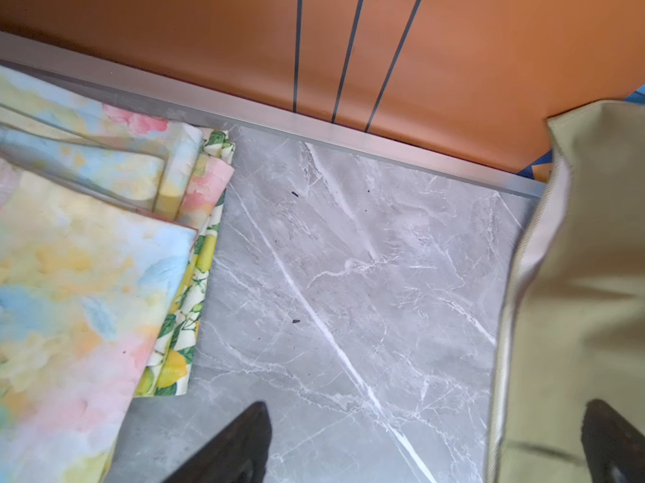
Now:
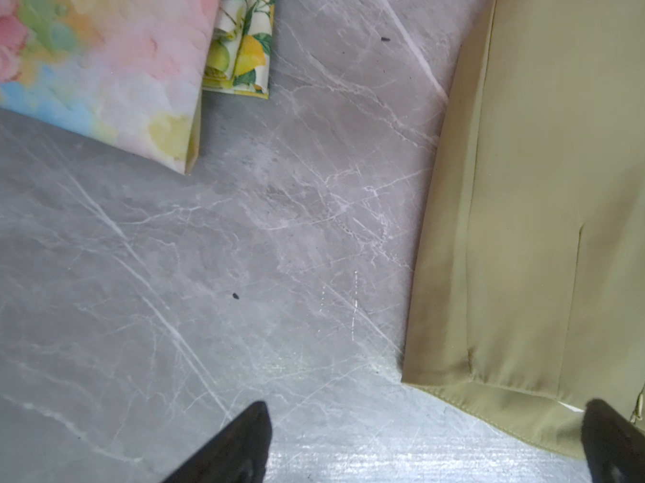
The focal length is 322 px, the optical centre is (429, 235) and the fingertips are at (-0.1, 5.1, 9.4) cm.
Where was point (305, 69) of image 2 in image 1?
[223, 359]
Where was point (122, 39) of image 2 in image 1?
[54, 406]
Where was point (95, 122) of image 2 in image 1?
[10, 482]
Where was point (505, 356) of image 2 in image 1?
out of view
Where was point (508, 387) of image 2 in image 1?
out of view
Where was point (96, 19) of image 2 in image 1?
[31, 394]
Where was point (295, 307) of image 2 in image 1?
out of view
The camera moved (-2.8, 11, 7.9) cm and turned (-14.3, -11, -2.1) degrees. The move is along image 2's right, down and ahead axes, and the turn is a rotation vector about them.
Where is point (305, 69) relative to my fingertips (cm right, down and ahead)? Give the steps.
In image 1: (223, 359)
Lens distortion: small, but non-square pixels can throw off triangulation
Depth by eye ≈ 19.6 cm
Right of the camera ≈ -7.6 cm
Down from the camera ≈ -9.4 cm
From the fingertips = (right, down, depth) − fingertips = (-7.6, -9.4, 19.6) − (-0.1, 5.1, 9.4) = (-7.5, -14.5, 10.2) cm
Is that point where the fingertips would close? no
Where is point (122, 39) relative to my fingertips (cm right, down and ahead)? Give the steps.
In image 1: (54, 406)
Lens distortion: small, but non-square pixels can throw off triangulation
Depth by eye ≈ 14.2 cm
Right of the camera ≈ -13.6 cm
Down from the camera ≈ -8.1 cm
From the fingertips = (right, down, depth) − fingertips = (-13.6, -8.1, 14.2) − (-0.1, 5.1, 9.4) = (-13.5, -13.2, 4.8) cm
Is that point where the fingertips would close? no
